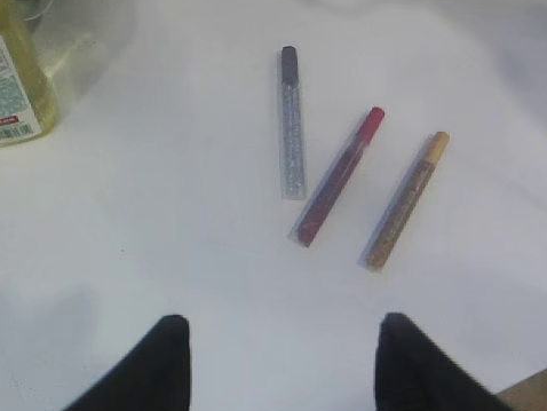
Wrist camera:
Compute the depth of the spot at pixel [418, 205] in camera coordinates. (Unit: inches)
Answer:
17.1 inches
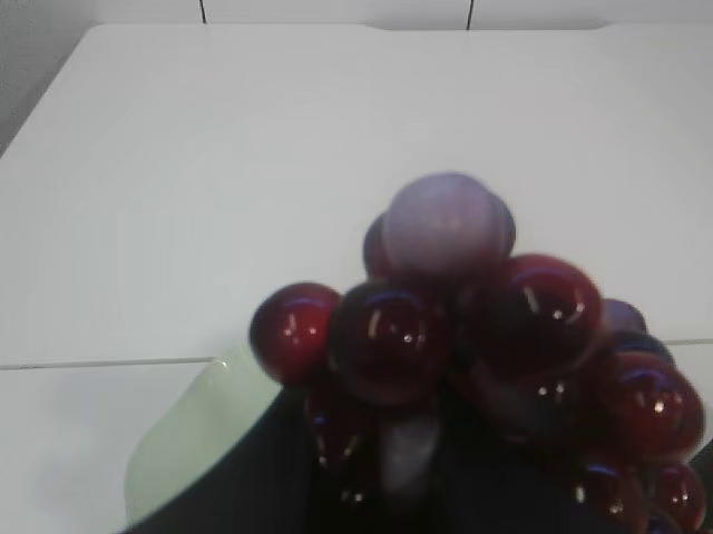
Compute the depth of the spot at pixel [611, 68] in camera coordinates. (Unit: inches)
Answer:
29.7 inches
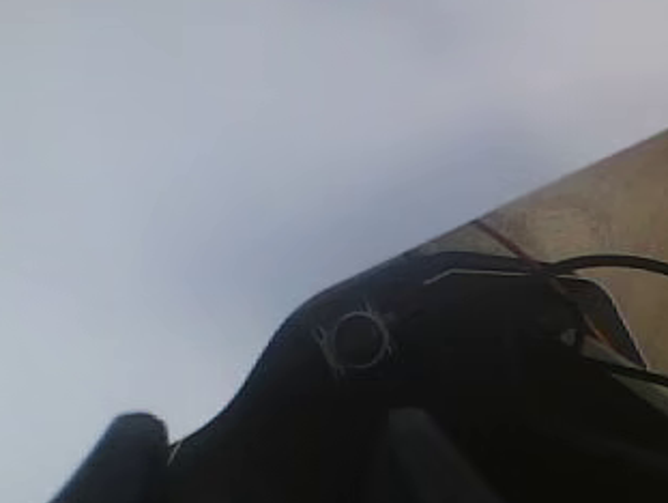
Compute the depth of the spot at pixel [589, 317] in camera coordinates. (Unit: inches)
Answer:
46.3 inches
